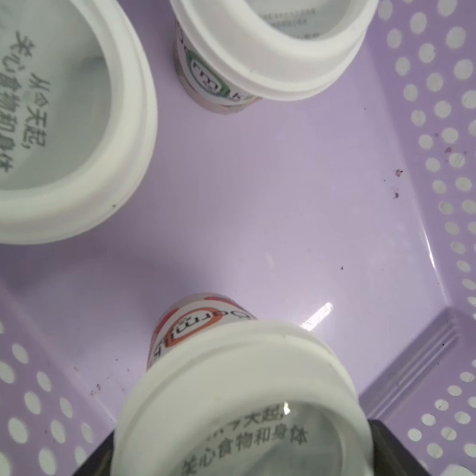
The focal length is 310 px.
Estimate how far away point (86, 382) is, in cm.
15.3
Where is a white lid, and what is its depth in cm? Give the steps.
Location: (279, 66)
Edge pixels: (188, 38), (363, 38)
Span in pixels = 363 - 188 = 175 px
True span ≈ 5.2 cm
Depth = focal length * true span / span in pixels = 310 * 5.2 / 175 = 9.2 cm
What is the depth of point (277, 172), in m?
0.178
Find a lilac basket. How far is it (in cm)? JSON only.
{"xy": [381, 200], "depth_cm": 20.9}
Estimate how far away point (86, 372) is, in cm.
15.2
